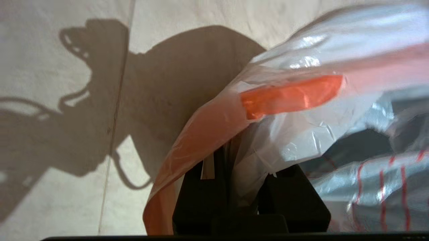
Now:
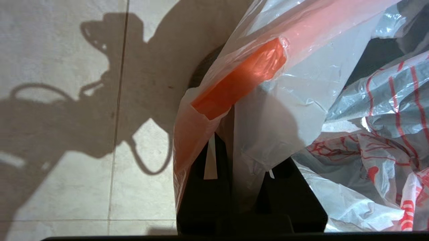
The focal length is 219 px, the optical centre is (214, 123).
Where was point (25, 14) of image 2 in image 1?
[22, 24]
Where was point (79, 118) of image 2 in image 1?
[73, 134]
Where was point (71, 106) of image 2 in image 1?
[65, 121]
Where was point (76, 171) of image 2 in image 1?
[66, 190]
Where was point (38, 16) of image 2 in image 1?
[35, 27]
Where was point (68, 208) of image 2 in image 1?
[53, 231]
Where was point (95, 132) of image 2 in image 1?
[88, 148]
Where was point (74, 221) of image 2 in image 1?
out of view
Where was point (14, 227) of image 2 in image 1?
out of view
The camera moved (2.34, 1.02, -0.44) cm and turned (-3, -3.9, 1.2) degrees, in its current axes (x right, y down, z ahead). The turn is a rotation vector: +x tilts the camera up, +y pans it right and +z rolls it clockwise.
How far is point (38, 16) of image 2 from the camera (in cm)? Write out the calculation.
Same point in image 1: (35, 27)
Lens distortion: small
With the camera's turn undone = (35, 27) rotated by (3, 3.9, -1.2) degrees = (53, 22)
Parallax in x = 53 - 38 = 15 px
Pixels from centre = 53 - 214 = -161 px
Depth = (focal length · move right - pixels from centre · move ahead) / parallax = (219 · 2.34 - (-161) · (-0.44)) / 15 = (512.46 - 70.84) / 15 = 441.62 / 15 = 29.4 cm
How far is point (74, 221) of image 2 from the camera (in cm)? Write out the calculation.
Same point in image 1: out of view, so can't triangulate
Depth by eye ≈ 36.8 cm
